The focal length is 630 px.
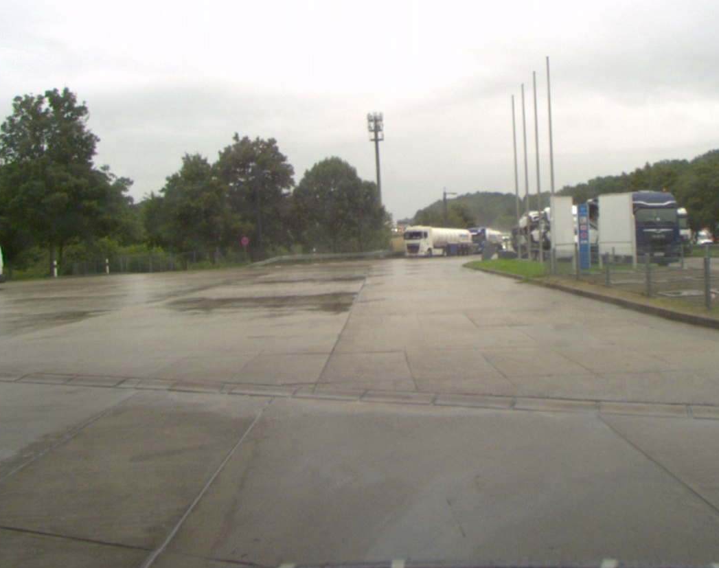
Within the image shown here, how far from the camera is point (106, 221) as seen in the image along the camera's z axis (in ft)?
160

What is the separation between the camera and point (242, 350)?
10.1m

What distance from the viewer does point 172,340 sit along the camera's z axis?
11.4 meters

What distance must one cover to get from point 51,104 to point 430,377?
4566 centimetres

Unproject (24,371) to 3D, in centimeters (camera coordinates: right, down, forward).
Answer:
(-464, 120, 916)

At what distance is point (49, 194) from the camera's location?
141 ft

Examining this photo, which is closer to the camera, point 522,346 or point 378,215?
point 522,346

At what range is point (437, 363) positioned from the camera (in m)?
8.56

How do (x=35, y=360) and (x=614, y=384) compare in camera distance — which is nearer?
(x=614, y=384)

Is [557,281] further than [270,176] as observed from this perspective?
No

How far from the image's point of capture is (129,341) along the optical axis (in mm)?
11756

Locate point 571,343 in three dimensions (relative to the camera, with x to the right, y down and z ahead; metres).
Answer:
(3.34, 0.93, 9.66)

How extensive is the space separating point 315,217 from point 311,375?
5774 centimetres

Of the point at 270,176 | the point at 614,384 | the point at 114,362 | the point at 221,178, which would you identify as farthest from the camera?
the point at 270,176

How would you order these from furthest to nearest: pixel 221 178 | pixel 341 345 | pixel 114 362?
pixel 221 178
pixel 341 345
pixel 114 362

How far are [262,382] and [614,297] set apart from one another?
404 inches

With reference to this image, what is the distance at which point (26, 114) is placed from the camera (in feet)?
145

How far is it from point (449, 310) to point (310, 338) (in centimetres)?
458

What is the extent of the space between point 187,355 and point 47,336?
454 cm

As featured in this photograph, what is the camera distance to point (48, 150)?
4297 centimetres

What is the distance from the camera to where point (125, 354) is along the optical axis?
10248mm

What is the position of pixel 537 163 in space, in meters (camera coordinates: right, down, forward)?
(8.99, -6.03, 30.57)

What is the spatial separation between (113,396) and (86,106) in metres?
43.9
